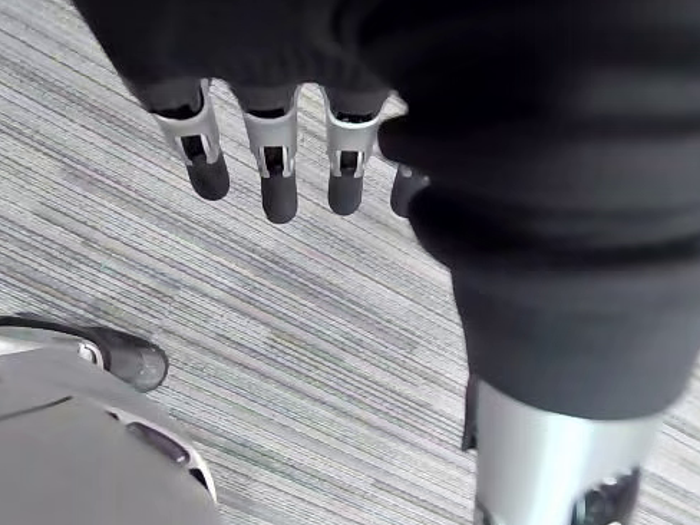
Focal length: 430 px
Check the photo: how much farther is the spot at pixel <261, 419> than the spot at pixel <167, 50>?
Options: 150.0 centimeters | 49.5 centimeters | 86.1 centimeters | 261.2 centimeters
49.5 centimeters
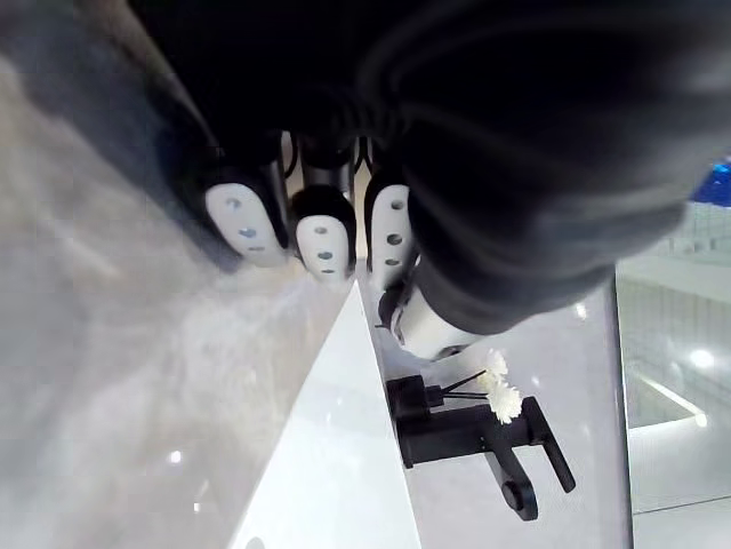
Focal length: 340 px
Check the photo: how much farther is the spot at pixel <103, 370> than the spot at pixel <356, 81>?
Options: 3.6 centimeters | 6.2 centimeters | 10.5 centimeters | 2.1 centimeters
2.1 centimeters
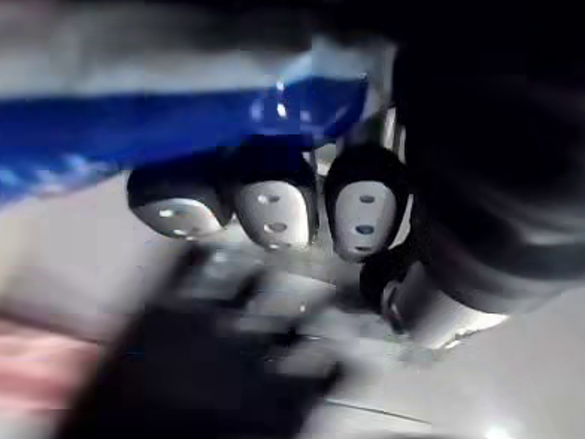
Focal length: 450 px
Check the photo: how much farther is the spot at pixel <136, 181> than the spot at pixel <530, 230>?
2.6 centimeters
